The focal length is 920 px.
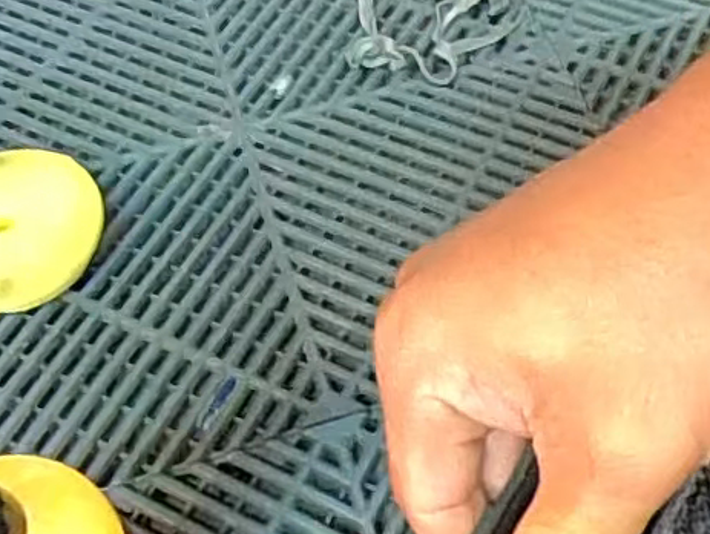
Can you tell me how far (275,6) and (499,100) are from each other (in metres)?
0.165

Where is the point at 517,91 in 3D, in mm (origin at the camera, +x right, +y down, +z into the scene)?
(98, -106, 553)

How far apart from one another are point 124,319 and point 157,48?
0.658ft

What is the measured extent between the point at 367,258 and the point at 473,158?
0.090m

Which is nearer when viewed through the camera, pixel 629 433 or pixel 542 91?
pixel 629 433

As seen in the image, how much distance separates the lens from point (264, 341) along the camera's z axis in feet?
1.551

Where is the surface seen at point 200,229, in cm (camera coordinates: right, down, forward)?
(-8.7, -2.1, 51.5)

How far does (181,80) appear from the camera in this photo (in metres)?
0.576

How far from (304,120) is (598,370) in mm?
396

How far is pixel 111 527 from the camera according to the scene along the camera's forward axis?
260 millimetres

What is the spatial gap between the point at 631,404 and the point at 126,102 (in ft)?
1.490

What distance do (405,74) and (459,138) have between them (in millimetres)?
58

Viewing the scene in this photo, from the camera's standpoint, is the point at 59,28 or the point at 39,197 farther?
the point at 59,28

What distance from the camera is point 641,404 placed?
175 millimetres

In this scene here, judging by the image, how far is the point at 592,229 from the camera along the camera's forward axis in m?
0.184

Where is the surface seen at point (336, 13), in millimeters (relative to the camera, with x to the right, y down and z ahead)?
(-12, -166, 603)

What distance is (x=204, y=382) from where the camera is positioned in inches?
18.05

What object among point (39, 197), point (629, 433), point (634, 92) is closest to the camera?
point (629, 433)

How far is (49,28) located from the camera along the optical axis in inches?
23.80

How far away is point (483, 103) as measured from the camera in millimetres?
549

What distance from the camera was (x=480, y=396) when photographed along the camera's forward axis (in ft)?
0.642

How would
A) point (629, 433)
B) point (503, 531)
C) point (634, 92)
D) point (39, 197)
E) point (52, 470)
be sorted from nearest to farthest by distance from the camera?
point (629, 433)
point (503, 531)
point (52, 470)
point (39, 197)
point (634, 92)

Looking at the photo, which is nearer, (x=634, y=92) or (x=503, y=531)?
(x=503, y=531)
